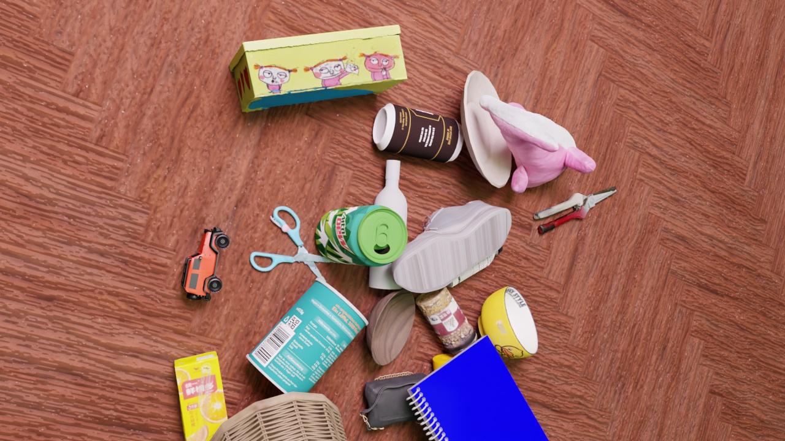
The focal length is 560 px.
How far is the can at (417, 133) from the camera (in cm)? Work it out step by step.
Endpoints: (373, 124), (462, 141)
Physical size ~ 14.1 cm
Apparent size = sqrt((462 - 373)**2 + (141 - 124)**2) = 91 px
Depth = focal length * physical size / apparent size = 560 * 14.1 / 91 = 86.8 cm
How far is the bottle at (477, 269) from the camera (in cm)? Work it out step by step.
Endpoints: (447, 287), (501, 251)
Physical size ~ 10.8 cm
Apparent size = sqrt((501 - 447)**2 + (287 - 251)**2) = 65 px
Depth = focal length * physical size / apparent size = 560 * 10.8 / 65 = 93.0 cm
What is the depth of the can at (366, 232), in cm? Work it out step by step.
Endpoints: (314, 235), (407, 235)
Physical size ~ 13.1 cm
Apparent size = 407 - 314 = 93 px
Depth = focal length * physical size / apparent size = 560 * 13.1 / 93 = 78.9 cm
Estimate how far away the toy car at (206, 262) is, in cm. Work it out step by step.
Endpoints: (216, 226), (204, 300)
Physical size ~ 10.1 cm
Apparent size = sqrt((216 - 204)**2 + (300 - 226)**2) = 75 px
Depth = focal length * physical size / apparent size = 560 * 10.1 / 75 = 75.4 cm
